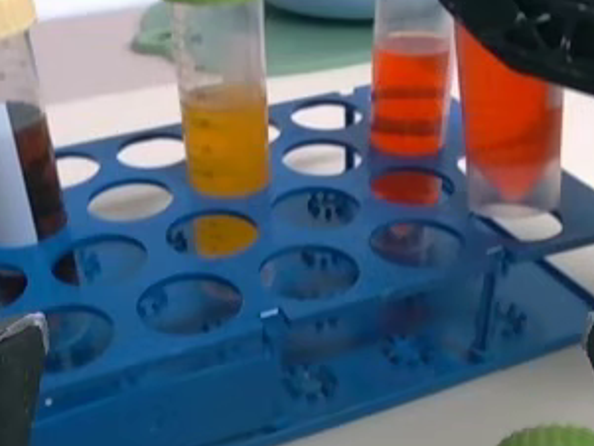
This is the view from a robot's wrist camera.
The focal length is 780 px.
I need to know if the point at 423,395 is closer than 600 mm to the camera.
Yes
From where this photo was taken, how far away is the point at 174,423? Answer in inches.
7.9 in
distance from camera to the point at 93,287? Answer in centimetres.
21.2 cm
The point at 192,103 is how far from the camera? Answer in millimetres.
246 mm
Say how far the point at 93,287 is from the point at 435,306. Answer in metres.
0.112 m
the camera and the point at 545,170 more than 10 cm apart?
Yes
